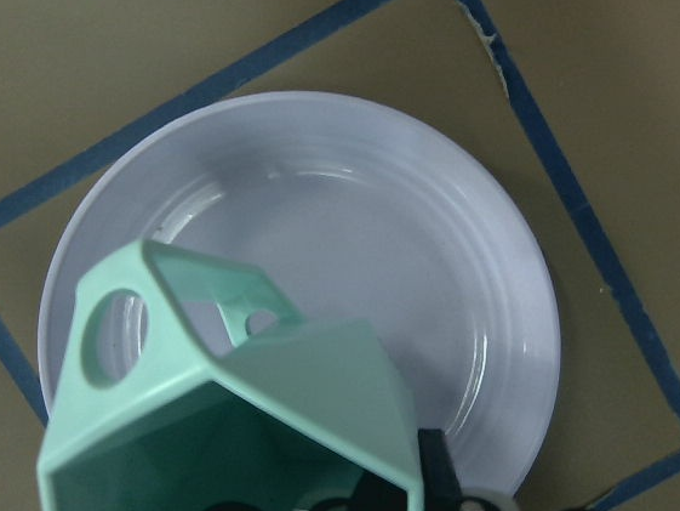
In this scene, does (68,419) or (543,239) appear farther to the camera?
(543,239)

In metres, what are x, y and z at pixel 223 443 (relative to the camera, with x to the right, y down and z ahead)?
(-0.041, 0.066, 0.199)

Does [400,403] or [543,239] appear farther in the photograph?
[543,239]

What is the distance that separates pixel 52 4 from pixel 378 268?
0.166 metres

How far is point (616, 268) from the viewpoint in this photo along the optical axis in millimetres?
229

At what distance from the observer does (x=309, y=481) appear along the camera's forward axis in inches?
8.27

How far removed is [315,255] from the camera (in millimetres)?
231

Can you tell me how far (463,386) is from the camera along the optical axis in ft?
0.761

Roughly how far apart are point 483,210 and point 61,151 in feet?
0.561

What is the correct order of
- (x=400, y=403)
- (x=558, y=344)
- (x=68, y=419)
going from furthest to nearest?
1. (x=558, y=344)
2. (x=400, y=403)
3. (x=68, y=419)

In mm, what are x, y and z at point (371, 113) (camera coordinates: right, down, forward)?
(12, -54, 215)

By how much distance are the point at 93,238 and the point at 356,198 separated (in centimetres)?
10.4

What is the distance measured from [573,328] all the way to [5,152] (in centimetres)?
24.5

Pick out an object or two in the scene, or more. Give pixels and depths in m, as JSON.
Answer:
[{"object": "cup", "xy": [230, 418], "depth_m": 0.207}, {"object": "plate", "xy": [382, 231], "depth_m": 0.228}]

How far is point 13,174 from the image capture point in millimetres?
233

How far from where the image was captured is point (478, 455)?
22.8cm

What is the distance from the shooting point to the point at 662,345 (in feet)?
0.761

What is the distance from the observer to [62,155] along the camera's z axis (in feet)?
0.761
